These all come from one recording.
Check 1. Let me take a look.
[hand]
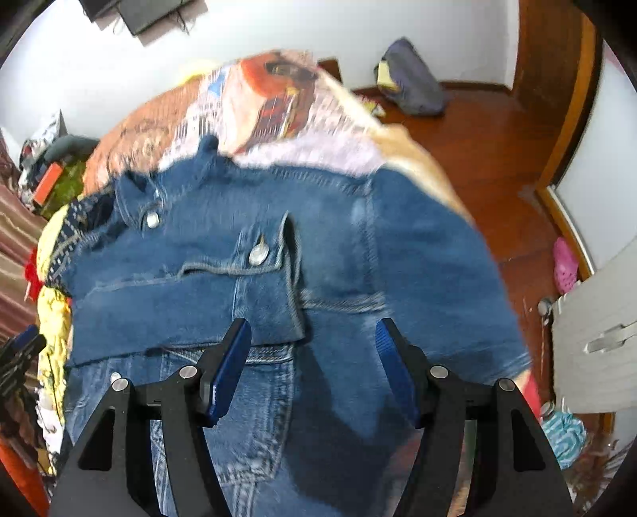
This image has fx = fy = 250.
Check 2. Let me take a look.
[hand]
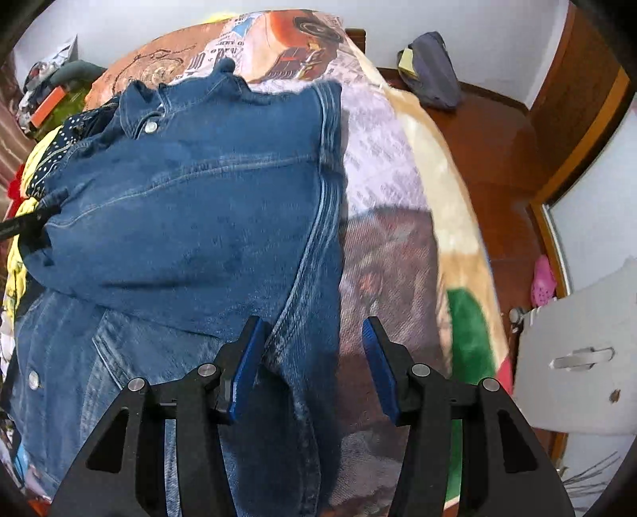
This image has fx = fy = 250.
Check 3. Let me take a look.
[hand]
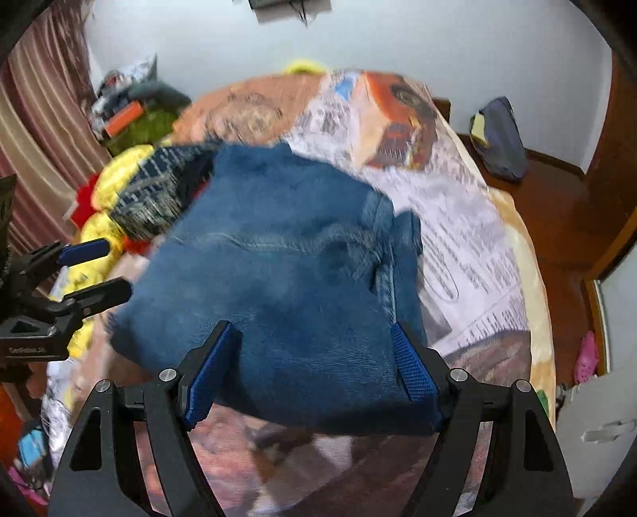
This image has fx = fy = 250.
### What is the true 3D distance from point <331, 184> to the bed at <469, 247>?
0.156 m

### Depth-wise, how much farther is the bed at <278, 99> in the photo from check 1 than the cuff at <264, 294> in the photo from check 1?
0.276 m

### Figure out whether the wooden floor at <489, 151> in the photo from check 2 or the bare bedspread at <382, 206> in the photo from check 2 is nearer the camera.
the bare bedspread

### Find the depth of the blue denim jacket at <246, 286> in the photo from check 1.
0.175 m

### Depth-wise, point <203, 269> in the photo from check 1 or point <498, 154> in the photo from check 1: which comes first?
point <203, 269> in the photo from check 1

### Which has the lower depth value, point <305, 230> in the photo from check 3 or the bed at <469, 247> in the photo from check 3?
point <305, 230> in the photo from check 3

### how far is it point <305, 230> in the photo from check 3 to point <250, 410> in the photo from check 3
0.128 m

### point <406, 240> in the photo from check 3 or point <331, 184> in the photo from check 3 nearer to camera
point <406, 240> in the photo from check 3

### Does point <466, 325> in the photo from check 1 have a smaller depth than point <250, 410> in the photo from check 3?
no

